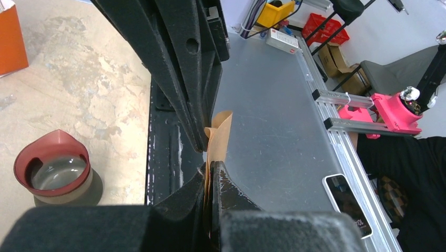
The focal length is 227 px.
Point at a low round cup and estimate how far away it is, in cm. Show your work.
Position in the image: (58, 142)
Edges: (29, 144), (84, 193)
Apparent span = √((84 − 29)² + (193 − 144)²) = 74 px
Physical span ≈ 8.9 cm
Distance from the camera = focal length × physical span / apparent span = 227 × 8.9 / 74 = 27.3 cm
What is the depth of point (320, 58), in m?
2.568
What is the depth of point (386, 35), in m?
2.272
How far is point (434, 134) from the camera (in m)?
1.837
